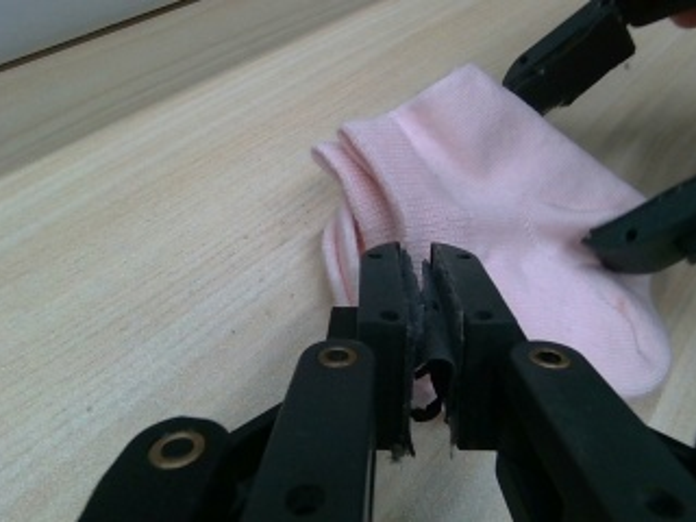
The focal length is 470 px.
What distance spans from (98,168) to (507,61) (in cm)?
16.3

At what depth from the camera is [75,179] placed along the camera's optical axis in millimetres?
139

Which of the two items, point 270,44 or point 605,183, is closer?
point 605,183

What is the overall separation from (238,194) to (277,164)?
1.7 centimetres

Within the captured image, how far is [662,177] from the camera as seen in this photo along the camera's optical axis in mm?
169

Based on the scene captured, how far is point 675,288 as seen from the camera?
141 mm

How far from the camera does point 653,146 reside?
0.585ft

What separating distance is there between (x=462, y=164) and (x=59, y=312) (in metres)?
0.11

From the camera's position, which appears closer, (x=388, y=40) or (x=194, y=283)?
(x=194, y=283)

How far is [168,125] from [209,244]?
50mm

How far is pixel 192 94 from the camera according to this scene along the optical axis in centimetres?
16.5

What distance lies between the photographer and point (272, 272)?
0.13m

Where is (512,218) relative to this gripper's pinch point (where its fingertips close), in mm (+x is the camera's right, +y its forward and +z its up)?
(25, 3, 18)

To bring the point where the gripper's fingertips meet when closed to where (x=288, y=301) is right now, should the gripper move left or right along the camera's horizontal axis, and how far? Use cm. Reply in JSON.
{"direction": "left", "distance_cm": 3.1}

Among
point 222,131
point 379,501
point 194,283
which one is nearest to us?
point 379,501

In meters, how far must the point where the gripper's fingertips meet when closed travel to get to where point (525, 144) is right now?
0.06

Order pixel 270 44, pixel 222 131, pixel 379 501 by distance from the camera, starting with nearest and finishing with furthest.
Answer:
pixel 379 501 → pixel 222 131 → pixel 270 44

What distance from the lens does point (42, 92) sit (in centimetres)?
15.7

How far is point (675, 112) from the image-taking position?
0.19 meters

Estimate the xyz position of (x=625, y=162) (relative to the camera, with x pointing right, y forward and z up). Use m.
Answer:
(0.104, 0.171, 0.037)

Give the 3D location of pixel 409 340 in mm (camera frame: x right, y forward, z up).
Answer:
(9, 68, -12)

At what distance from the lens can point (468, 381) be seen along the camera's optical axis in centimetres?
6.8

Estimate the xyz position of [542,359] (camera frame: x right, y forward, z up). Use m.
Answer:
(0.025, 0.059, -0.013)

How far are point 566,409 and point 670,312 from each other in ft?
0.37

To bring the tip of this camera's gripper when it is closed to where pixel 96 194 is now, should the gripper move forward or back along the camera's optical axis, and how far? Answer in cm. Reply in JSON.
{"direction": "forward", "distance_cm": 2.5}

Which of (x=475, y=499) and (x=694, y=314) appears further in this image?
(x=694, y=314)

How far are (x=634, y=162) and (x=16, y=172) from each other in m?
0.20
